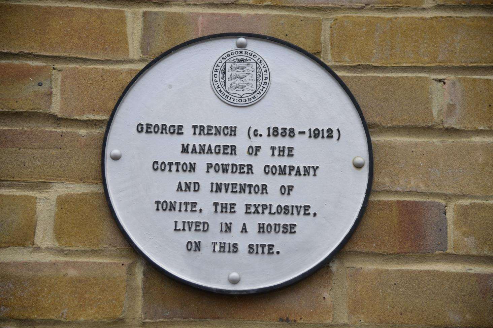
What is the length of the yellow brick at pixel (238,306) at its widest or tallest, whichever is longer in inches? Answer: 8 inches.
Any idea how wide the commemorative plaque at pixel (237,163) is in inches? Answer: 12 inches.
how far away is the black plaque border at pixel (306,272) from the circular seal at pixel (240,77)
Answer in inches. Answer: 9 inches.
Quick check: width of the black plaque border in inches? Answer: 12 inches.
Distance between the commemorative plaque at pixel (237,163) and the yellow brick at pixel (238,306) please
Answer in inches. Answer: 6 inches.
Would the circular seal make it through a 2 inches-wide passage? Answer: No.
